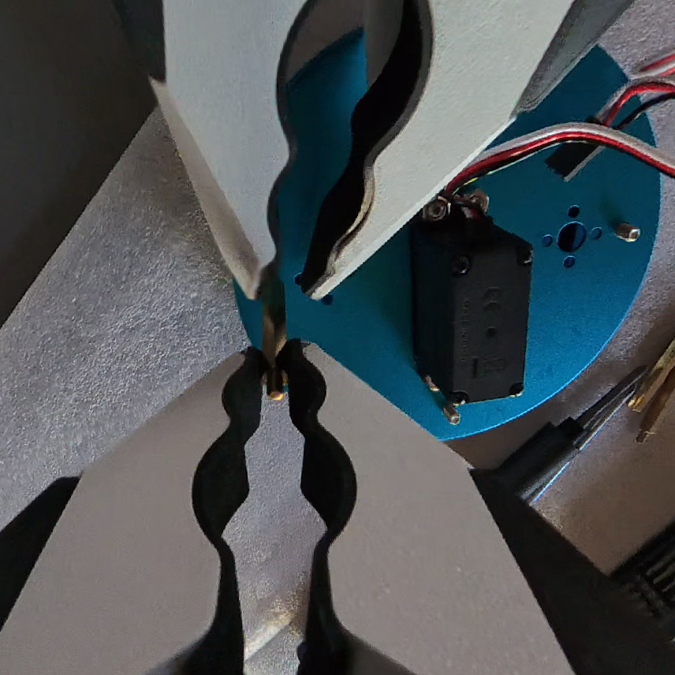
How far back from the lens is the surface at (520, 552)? 8.2 cm
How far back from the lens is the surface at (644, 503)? 29.3 cm
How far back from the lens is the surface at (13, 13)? 17.9 cm
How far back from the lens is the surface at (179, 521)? 8.3 cm
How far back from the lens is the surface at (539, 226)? 18.6 cm
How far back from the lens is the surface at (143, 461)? 9.4 cm
